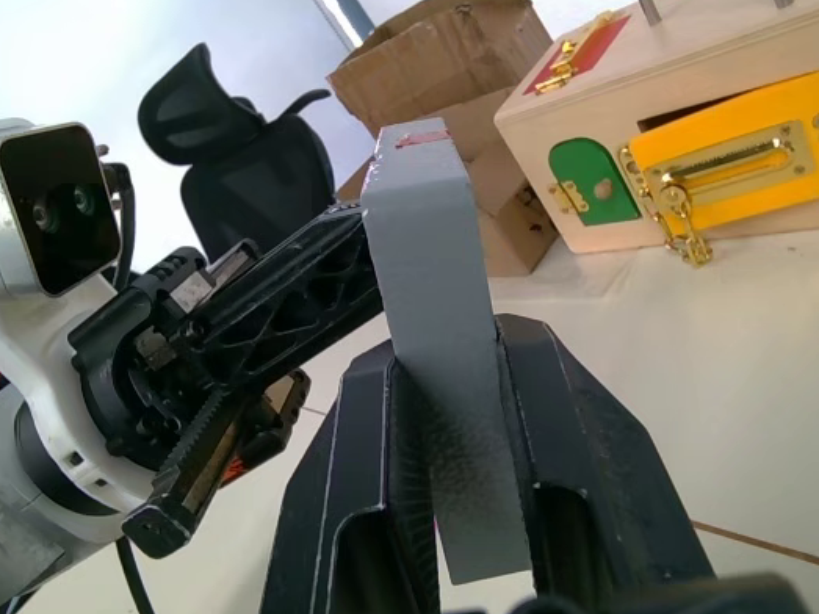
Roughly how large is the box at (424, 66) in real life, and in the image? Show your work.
Actual span ≈ 19.9 cm
Opposite edges: (349, 109), (531, 7)
Span in pixels = √((531 − 349)² + (109 − 7)²) = 209 px
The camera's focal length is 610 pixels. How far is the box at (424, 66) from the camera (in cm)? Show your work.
Distance from the camera = focal length × actual span / span in pixels = 610 × 19.9 / 209 = 58.1 cm
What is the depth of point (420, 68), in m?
0.517
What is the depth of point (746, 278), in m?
0.340
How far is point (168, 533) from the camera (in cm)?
12.6
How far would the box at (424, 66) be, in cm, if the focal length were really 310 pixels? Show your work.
Distance from the camera = focal length × actual span / span in pixels = 310 × 19.9 / 209 = 29.5 cm
